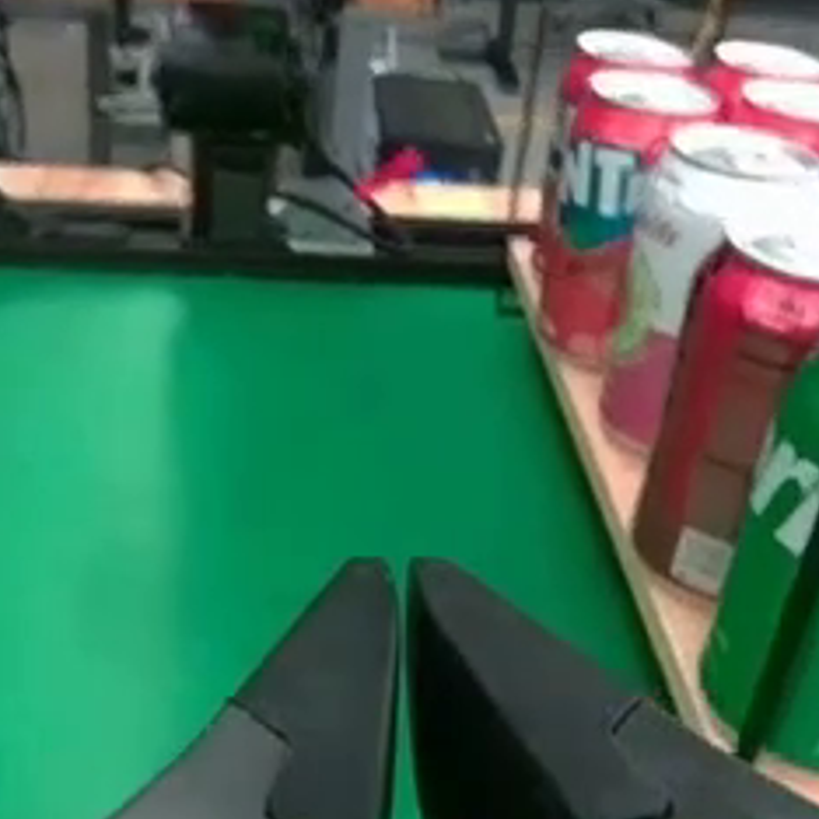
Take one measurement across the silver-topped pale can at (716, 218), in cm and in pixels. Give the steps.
True size ≈ 10.3 cm
Endpoints: (609, 359), (780, 136)
Size in the image = √((780 − 609)² + (359 − 136)²) = 281 px
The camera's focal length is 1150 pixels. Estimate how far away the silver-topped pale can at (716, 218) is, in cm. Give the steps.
Distance from the camera = focal length × true size / size in the image = 1150 × 10.3 / 281 = 42.2 cm
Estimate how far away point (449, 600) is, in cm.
9.4
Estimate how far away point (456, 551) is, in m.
0.474
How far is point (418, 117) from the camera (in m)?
2.153
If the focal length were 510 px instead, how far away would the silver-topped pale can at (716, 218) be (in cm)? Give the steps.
Distance from the camera = focal length × true size / size in the image = 510 × 10.3 / 281 = 18.7 cm
